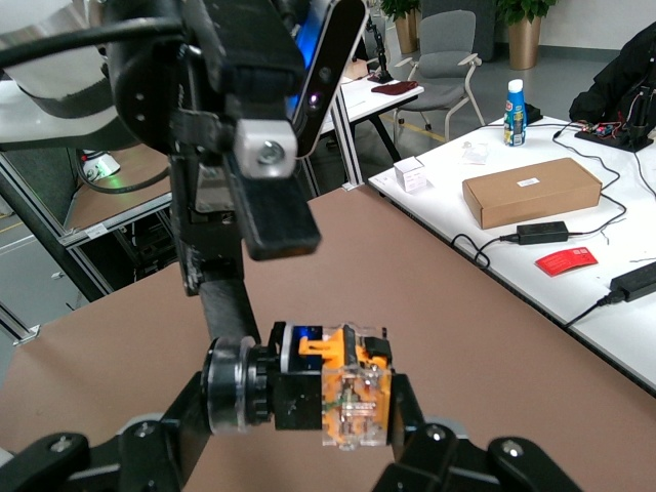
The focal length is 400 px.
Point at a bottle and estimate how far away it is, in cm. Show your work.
Position in the image: (516, 110)
Endpoints: (515, 80), (515, 146)
Apparent span = 146 − 80 = 66 px
True span ≈ 20.8 cm
Depth = focal length × true span ÷ apparent span = 400 × 20.8 ÷ 66 = 126.1 cm
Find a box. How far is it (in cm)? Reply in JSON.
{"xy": [555, 187], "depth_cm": 99.1}
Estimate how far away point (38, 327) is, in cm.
121.1
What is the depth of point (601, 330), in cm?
72.4
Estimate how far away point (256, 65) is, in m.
0.146
